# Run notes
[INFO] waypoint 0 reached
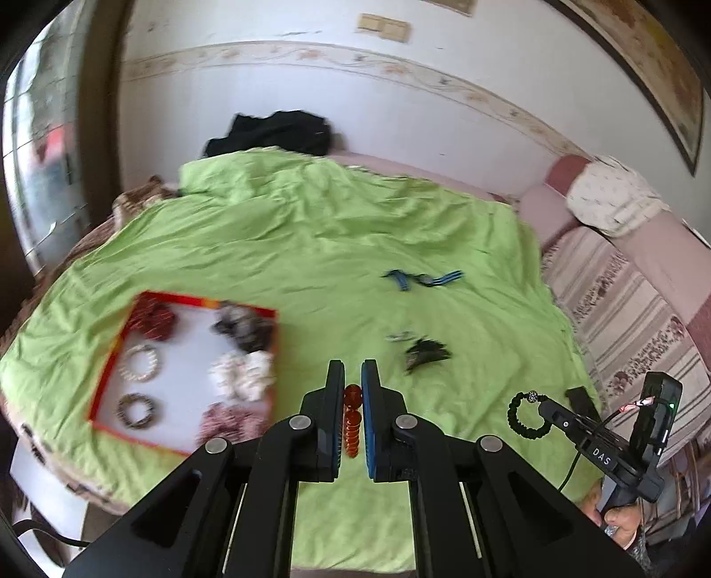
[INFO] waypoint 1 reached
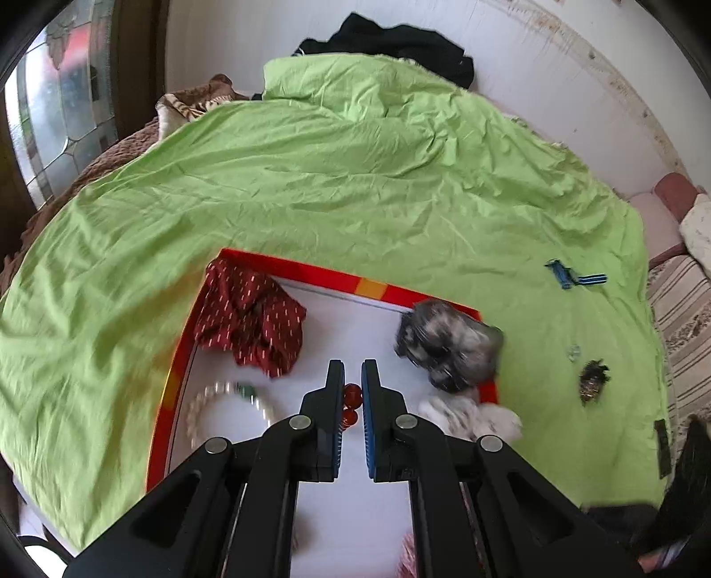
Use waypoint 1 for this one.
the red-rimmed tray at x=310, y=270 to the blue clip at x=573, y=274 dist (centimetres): 56.0
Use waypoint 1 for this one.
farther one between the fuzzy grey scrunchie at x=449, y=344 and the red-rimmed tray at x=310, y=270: red-rimmed tray
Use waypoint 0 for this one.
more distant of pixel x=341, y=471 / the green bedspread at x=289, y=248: green bedspread at x=289, y=248
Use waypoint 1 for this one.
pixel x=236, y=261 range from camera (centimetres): 22.1
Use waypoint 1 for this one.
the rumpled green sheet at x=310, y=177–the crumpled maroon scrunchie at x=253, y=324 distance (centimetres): 24.5
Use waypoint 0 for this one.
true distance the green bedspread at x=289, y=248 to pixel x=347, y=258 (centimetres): 14.4
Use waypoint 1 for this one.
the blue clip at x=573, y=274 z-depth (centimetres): 45.1
